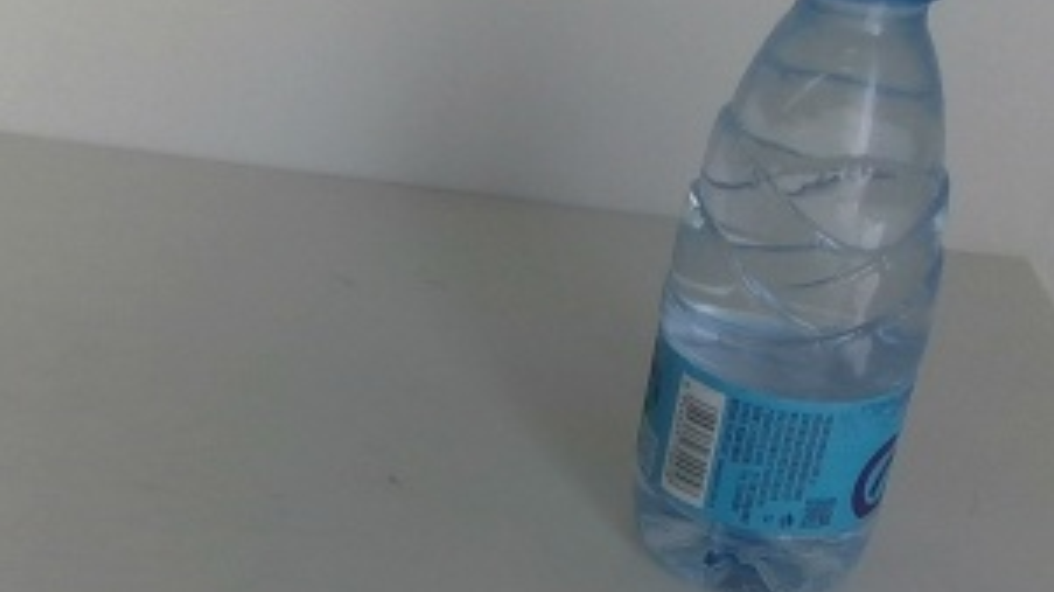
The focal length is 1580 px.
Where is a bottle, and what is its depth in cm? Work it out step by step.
Pixel: (803, 271)
Opposite edges: (684, 219), (940, 276)
Span in pixels = sqrt((940 - 684)**2 + (276 - 219)**2) = 262 px
Real span ~ 6.2 cm
Depth = focal length * real span / span in pixels = 1580 * 6.2 / 262 = 37.4 cm
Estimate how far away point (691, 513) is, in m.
0.40
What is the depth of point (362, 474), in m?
0.45
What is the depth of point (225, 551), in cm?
41.3
